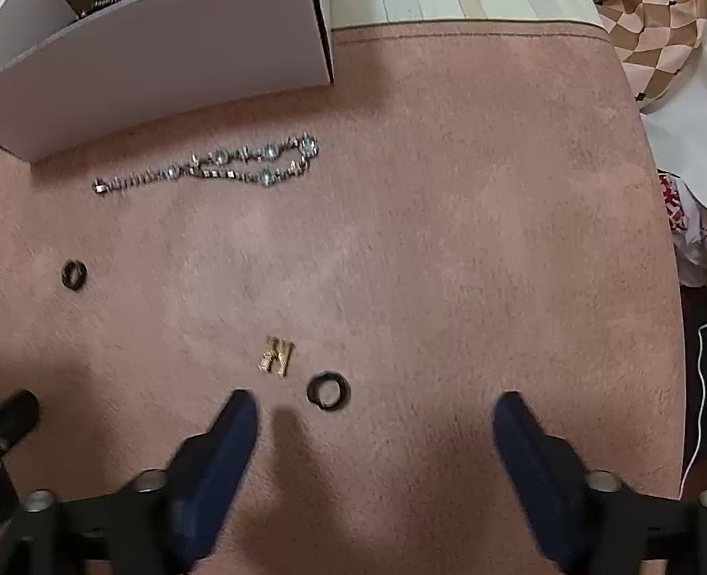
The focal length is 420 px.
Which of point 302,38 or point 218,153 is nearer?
point 302,38

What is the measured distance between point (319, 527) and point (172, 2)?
0.183m

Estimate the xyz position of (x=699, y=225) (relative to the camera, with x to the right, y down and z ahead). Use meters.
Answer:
(0.432, -0.079, 0.384)

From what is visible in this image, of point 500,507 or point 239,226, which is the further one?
point 239,226

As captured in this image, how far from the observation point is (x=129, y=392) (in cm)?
14.2

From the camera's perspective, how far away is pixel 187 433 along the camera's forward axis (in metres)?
0.137

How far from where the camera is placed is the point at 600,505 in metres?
0.061

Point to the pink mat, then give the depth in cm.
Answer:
[445,208], 14.5 cm

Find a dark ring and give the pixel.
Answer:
(75, 276)

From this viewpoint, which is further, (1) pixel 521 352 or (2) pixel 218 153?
(2) pixel 218 153

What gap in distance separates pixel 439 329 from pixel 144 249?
0.389ft

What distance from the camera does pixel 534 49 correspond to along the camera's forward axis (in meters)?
0.157

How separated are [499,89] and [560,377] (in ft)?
0.387

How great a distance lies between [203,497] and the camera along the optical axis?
7.3 centimetres

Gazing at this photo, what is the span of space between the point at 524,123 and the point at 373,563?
6.94 inches

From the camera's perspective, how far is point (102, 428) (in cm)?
14.0

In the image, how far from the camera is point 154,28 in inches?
4.41

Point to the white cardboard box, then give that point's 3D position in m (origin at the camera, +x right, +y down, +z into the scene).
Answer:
[162,54], at (-0.073, -0.087, 0.127)

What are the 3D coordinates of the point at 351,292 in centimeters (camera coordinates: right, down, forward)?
(-0.1, 0.2, 14.2)

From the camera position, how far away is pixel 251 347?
0.141 meters
